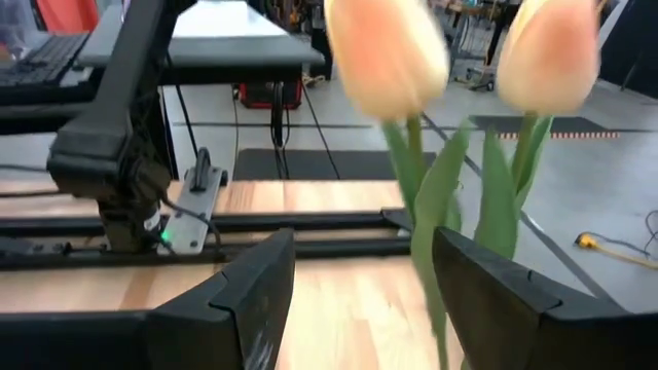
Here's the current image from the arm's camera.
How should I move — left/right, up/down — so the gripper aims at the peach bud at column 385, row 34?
Move 0.1in to the right and 2.5in up to align with the peach bud at column 385, row 34.
